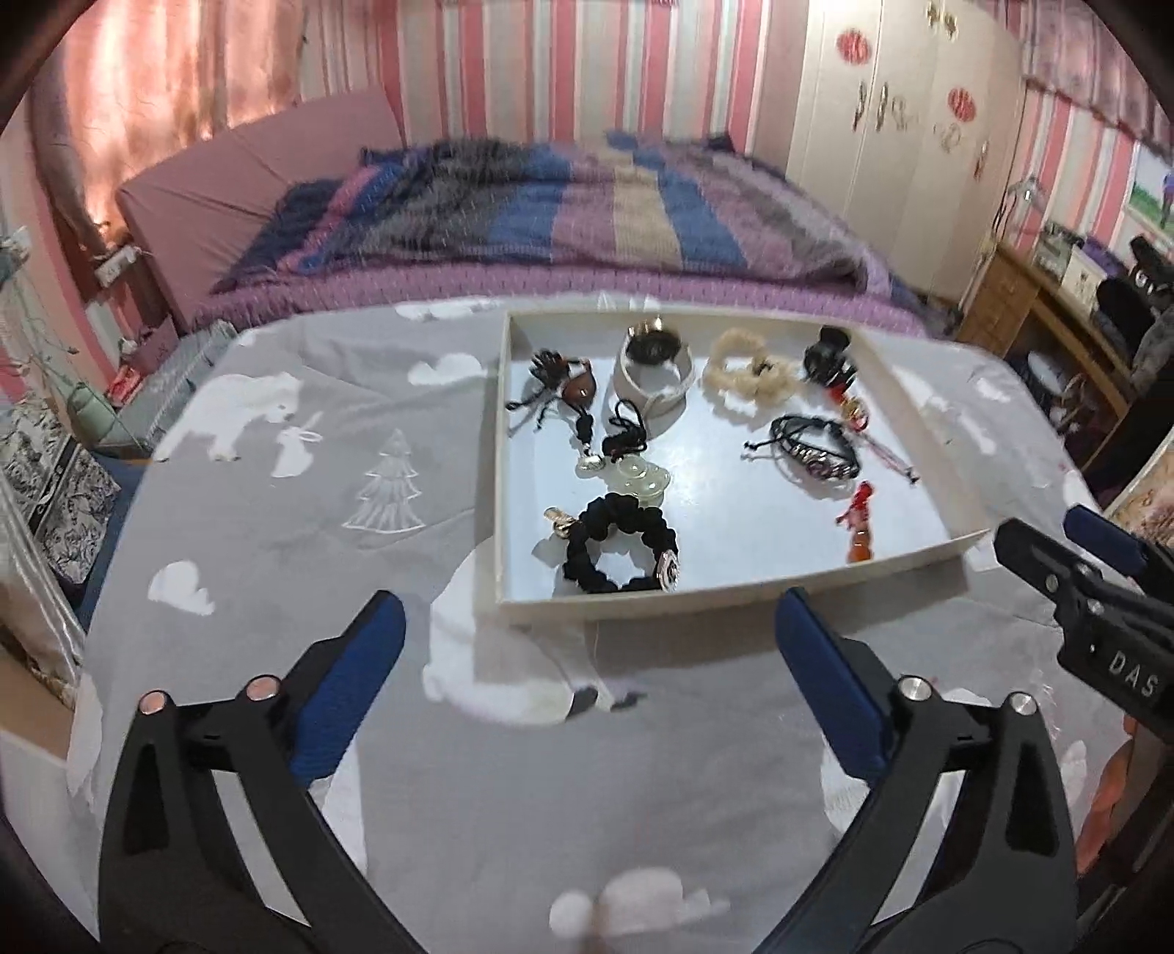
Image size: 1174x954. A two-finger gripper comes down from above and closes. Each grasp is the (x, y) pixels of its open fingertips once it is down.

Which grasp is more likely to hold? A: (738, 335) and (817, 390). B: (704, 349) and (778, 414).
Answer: B

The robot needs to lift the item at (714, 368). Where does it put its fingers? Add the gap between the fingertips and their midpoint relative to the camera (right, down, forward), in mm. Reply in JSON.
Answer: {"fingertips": [[716, 395], [770, 352]], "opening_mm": 88, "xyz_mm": [127, -77, 342]}

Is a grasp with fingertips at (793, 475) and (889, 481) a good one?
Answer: No

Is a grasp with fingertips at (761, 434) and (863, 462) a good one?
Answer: Yes

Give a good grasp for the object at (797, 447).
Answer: [[762, 444], [861, 455]]

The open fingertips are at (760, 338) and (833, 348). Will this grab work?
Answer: No

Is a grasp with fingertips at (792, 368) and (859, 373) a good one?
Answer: Yes

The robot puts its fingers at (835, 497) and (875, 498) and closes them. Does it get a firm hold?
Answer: Yes

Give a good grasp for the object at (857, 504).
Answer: [[827, 496], [886, 511]]

